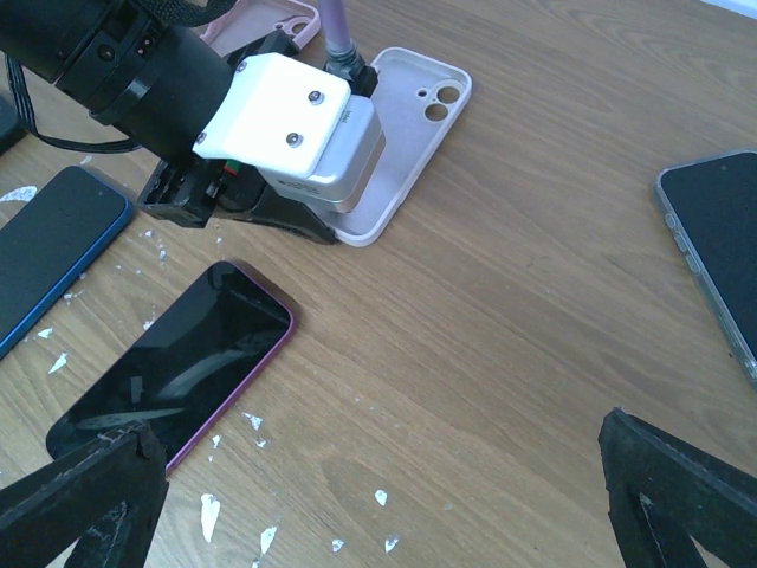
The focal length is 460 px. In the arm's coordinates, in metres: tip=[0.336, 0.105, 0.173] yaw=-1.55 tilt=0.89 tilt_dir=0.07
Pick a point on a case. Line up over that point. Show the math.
Case: at (739, 348)
Where the gripper would land: (404, 476)
Error right in the image ≈ 0.183 m
Error up in the image ≈ 0.061 m
Image right, in the arm's axes = (cos(yaw), sin(yaw)) = (cos(-1.55), sin(-1.55)) = (0.021, -1.000)
Image up, in the arm's axes = (-sin(yaw), cos(yaw)) = (1.000, 0.021)
Move = error right × image right + error up × image up = 0.183 × (0.021, -1.000) + 0.061 × (1.000, 0.021) = (0.065, -0.182) m
Target = tip + move = (0.336, 0.105) + (0.065, -0.182) = (0.401, -0.077) m
Distance to move = √(0.065² + (-0.182)²) = 0.193 m
Lined up to begin with (within 0.02 m)? 0.193 ≥ 0.02, so no
